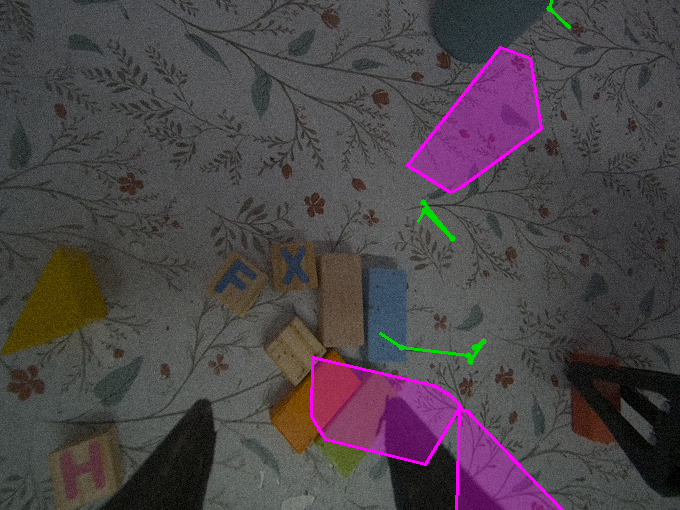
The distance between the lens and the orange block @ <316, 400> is 18.6 cm.
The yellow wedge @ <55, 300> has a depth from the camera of 13.3 cm.
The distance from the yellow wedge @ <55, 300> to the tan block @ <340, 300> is 16.3 cm.
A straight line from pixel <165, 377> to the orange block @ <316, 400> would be 9.8 cm long.
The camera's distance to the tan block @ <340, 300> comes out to 20.0 cm.
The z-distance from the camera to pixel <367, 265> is 22.4 cm.
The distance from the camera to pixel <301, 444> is 18.0 cm.
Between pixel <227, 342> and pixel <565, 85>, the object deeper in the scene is pixel <565, 85>.
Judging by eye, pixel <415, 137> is 25.0 cm from the camera.
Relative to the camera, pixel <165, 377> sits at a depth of 17.0 cm.
